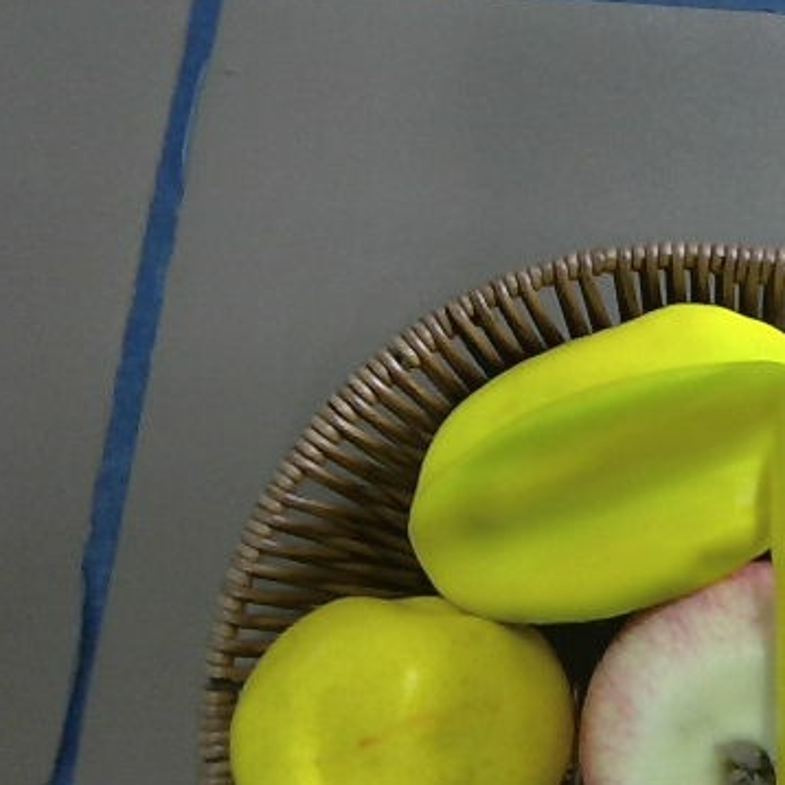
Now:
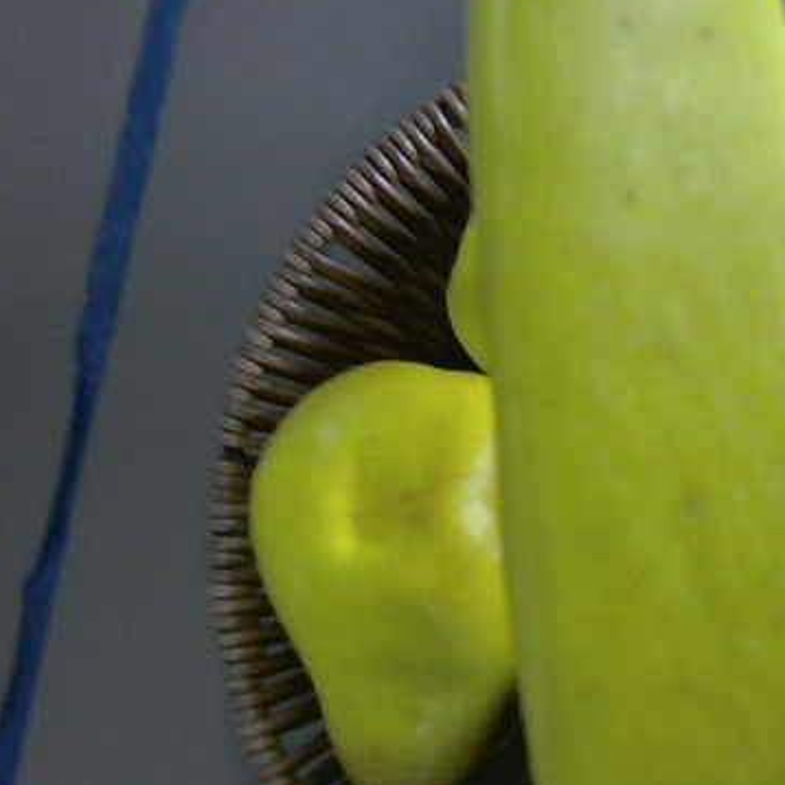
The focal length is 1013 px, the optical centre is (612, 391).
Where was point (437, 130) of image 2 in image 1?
[391, 373]
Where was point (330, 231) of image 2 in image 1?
[298, 472]
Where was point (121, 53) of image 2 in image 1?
[114, 301]
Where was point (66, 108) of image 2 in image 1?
[67, 355]
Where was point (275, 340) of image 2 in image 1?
[253, 575]
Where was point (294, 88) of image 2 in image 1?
[271, 322]
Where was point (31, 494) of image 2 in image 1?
[44, 717]
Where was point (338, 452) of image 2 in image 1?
[303, 699]
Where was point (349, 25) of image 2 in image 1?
[318, 260]
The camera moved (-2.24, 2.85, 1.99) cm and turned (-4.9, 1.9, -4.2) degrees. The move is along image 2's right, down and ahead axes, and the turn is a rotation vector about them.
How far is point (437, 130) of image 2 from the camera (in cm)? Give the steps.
In image 1: (391, 373)
Lens distortion: small
Corrected for the turn = (391, 373) rotated by (4.9, -1.9, 4.2) degrees = (359, 268)
Disparity in y = 268 - 130 = 138 px
Pixels from centre = 268 - 391 = -123 px
Depth = (focal length × move down - pixels from centre × move ahead) / disparity = (1013 × 2.85 - (-123) × 1.99) / 138 = (2887.05 - (-244.77)) / 138 = 3131.82 / 138 = 22.7 cm
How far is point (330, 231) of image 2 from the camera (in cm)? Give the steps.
In image 1: (298, 472)
Lens distortion: small
Corrected for the turn = (298, 472) rotated by (4.9, -1.9, 4.2) degrees = (260, 361)
Disparity in y = 361 - 231 = 130 px
Pixels from centre = 361 - 391 = -30 px
Depth = (focal length × move down - pixels from centre × move ahead) / disparity = (1013 × 2.85 - (-30) × 1.99) / 130 = (2887.05 - (-59.7)) / 130 = 2946.75 / 130 = 22.7 cm
